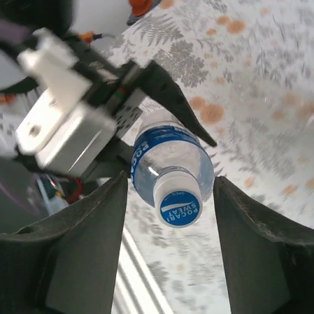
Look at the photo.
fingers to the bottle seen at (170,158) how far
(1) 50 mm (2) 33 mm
1
